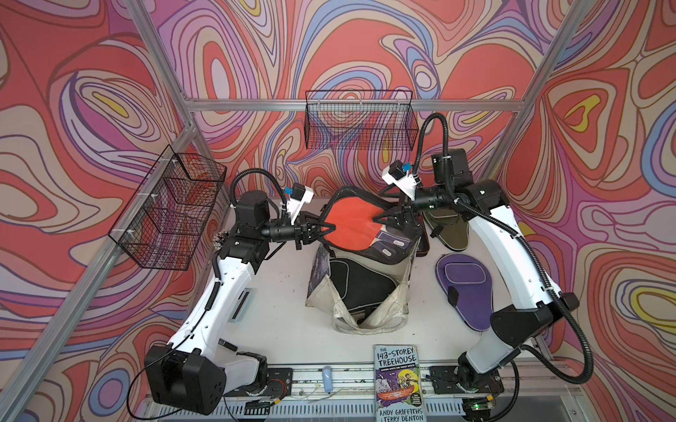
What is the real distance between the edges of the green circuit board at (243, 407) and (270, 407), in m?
0.074
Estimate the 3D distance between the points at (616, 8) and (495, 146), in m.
0.477
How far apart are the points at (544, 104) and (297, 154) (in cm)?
88.9
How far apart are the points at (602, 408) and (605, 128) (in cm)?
72.9
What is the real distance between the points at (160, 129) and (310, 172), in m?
0.557
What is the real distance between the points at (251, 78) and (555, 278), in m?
1.158
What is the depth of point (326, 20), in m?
0.750
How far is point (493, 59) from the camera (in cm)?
82.6
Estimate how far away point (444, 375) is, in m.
0.753
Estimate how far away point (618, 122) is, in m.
0.614
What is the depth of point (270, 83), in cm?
87.8
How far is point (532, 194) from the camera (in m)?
0.883
